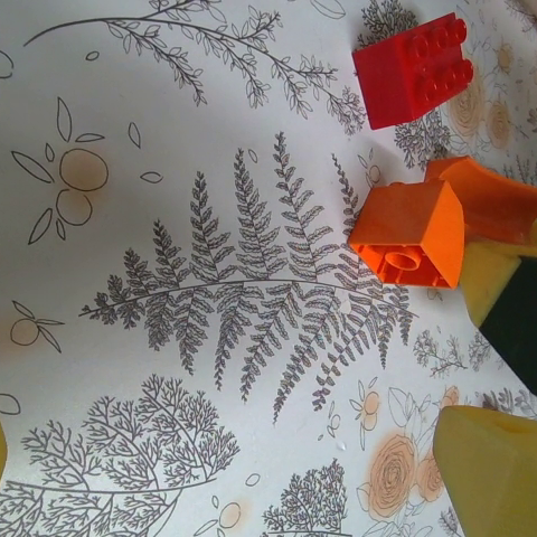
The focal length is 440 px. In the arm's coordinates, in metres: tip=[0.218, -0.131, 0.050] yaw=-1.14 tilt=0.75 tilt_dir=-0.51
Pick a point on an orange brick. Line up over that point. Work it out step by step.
Orange brick: pixel (410, 234)
Spot straight below the gripper: (136, 386)
Offset right in the image ≈ 0.095 m
Offset up in the image ≈ 0.044 m
Image right, in the arm's axes = (cos(yaw), sin(yaw)) = (cos(-1.14), sin(-1.14)) = (0.418, -0.909)
Image up, in the arm's axes = (-sin(yaw), cos(yaw)) = (0.909, 0.418)
Move = offset right × image right + offset up × image up = 0.095 × (0.418, -0.909) + 0.044 × (0.909, 0.418) = (0.080, -0.068) m
New position = tip + move = (0.218, -0.131) + (0.080, -0.068) = (0.298, -0.199) m
Distance to move = √(0.080² + (-0.068)²) = 0.105 m
Lined up already (within 0.02 m)? 0.105 ≥ 0.02, so no
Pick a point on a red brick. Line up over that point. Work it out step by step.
Red brick: pixel (412, 66)
Spot straight below the gripper: (136, 386)
Offset right in the image ≈ 0.104 m
Offset up in the image ≈ 0.107 m
Image right, in the arm's axes = (cos(yaw), sin(yaw)) = (cos(-1.14), sin(-1.14)) = (0.418, -0.909)
Image up, in the arm's axes = (-sin(yaw), cos(yaw)) = (0.909, 0.418)
Move = offset right × image right + offset up × image up = 0.104 × (0.418, -0.909) + 0.107 × (0.909, 0.418) = (0.141, -0.050) m
New position = tip + move = (0.218, -0.131) + (0.141, -0.050) = (0.359, -0.181) m
Distance to move = √(0.141² + (-0.050)²) = 0.150 m
Lined up already (within 0.02 m)? 0.150 ≥ 0.02, so no
